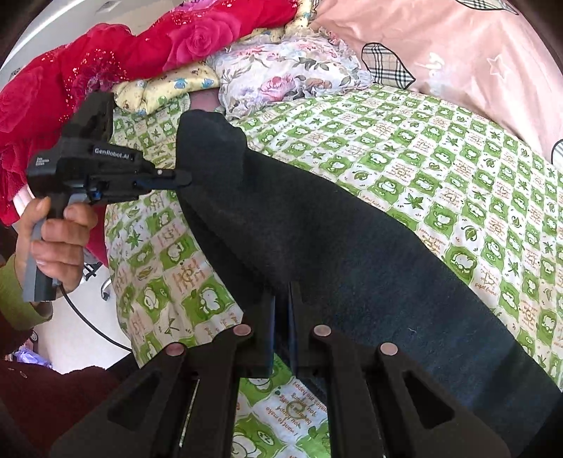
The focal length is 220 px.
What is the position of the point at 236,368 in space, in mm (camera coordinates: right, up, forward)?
(-15, -47, 63)

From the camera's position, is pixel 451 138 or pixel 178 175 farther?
pixel 451 138

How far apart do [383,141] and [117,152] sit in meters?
0.360

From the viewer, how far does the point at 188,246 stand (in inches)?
8.91

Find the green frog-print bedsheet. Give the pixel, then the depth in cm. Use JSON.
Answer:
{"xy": [440, 168], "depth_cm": 24.5}

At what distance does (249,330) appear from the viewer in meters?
0.076

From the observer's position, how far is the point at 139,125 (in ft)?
1.477

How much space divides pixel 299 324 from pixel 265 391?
3.47 inches

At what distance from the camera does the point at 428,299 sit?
0.122 meters

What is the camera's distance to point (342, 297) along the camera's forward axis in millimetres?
140

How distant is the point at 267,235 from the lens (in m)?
0.187

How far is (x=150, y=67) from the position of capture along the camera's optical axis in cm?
31.1

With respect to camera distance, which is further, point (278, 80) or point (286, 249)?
point (278, 80)

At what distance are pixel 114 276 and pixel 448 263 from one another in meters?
0.402

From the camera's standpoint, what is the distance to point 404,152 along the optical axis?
277mm

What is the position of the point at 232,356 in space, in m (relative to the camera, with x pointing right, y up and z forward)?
(-0.016, -0.042, 0.062)

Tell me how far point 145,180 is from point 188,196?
0.176 ft

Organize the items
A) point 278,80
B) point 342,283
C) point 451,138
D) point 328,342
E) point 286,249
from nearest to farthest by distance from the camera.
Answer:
point 328,342 < point 342,283 < point 286,249 < point 451,138 < point 278,80
